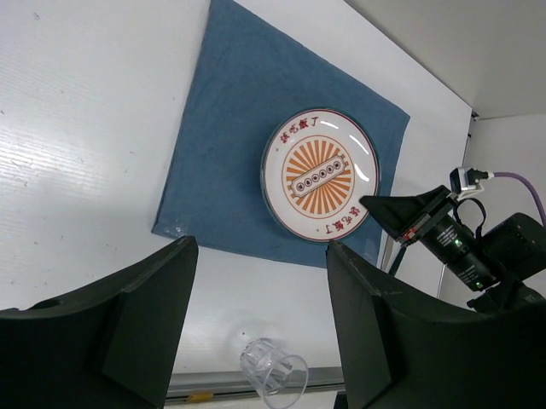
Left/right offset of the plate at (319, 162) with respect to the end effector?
Right: 75 millimeters.

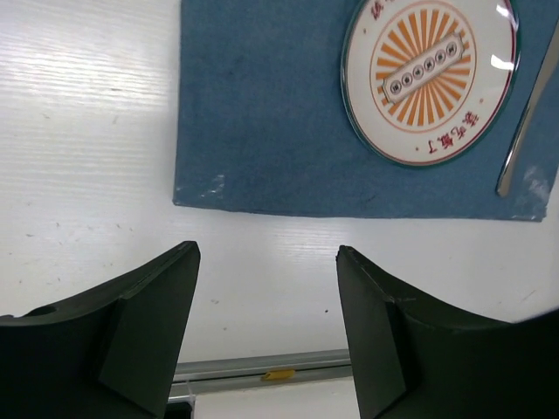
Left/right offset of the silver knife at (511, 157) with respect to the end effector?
Right: 285 millimeters.

